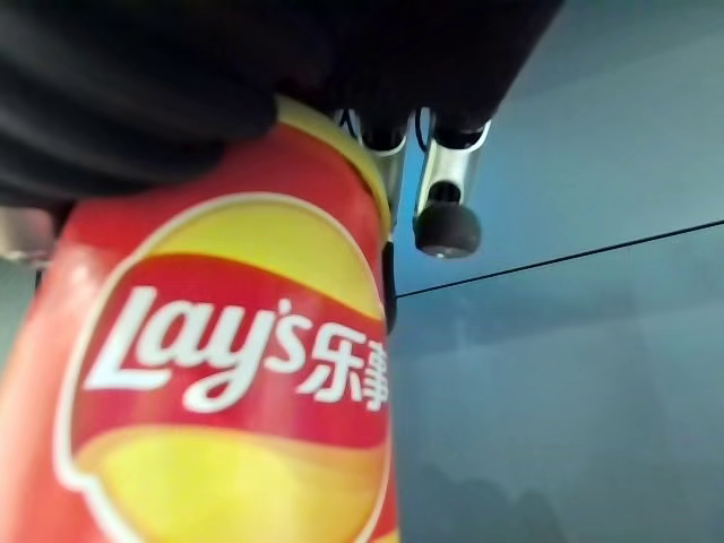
[request] Next, the distance between the surface at (596, 444) and the surface at (295, 102). No need to be exact. Answer in a sentence.
[reply] Measured in 3D, the distance from the surface at (596, 444) to the surface at (295, 102) is 22 cm.
[request] camera to the surface at (381, 77) distance pls
No need to be exact. Answer in a sentence.
[reply] Looking through the camera, the surface at (381, 77) is about 7 cm away.
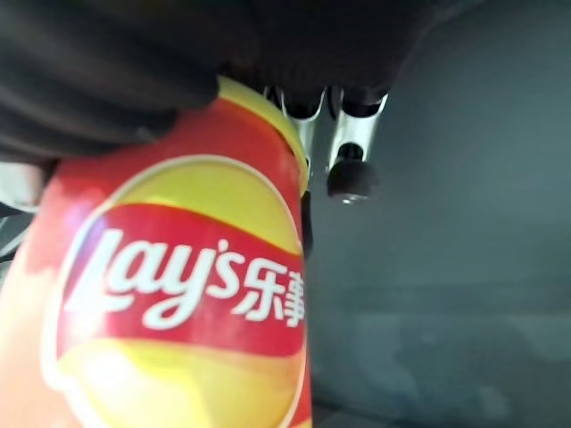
[request] Next, the distance between the surface at (359, 47) and the surface at (272, 190). No need to be exact. Answer in a sentence.
[reply] Measured in 3D, the distance from the surface at (359, 47) to the surface at (272, 190) is 4 cm.
[request] camera to the surface at (284, 324) distance pls
No need to be exact. Answer in a sentence.
[reply] Looking through the camera, the surface at (284, 324) is about 6 cm away.
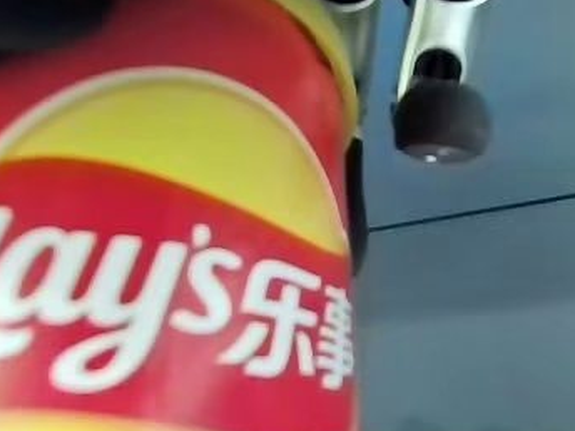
[request] Next, the distance between the surface at (226, 261) and the surface at (483, 304). No need to be exact. Answer in a sentence.
[reply] Measured in 3D, the distance from the surface at (226, 261) to the surface at (483, 304) is 19 cm.
[request] camera to the surface at (290, 261) distance pls
No need to be exact. Answer in a sentence.
[reply] Looking through the camera, the surface at (290, 261) is about 6 cm away.
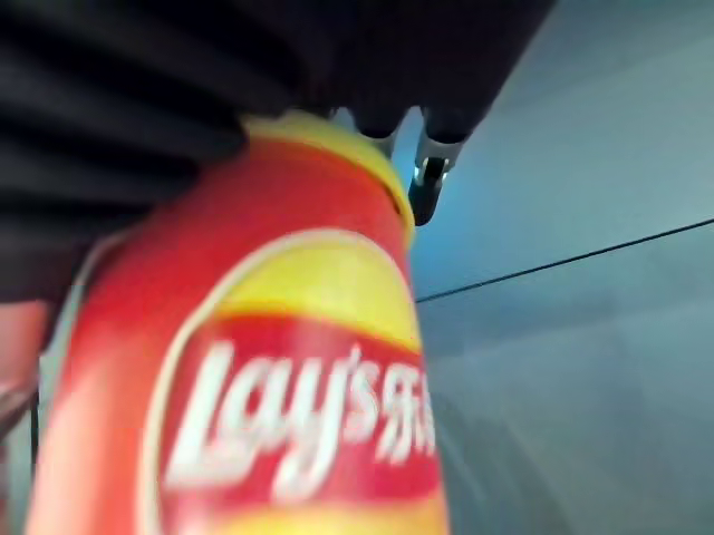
[request] Next, the distance between the surface at (446, 401) and the surface at (430, 371). No need to be exact. Answer in a sentence.
[reply] Measured in 3D, the distance from the surface at (446, 401) to the surface at (430, 371) is 2 cm.
[request] camera to the surface at (446, 401) distance pls
No need to be exact. Answer in a sentence.
[reply] Looking through the camera, the surface at (446, 401) is about 23 cm away.
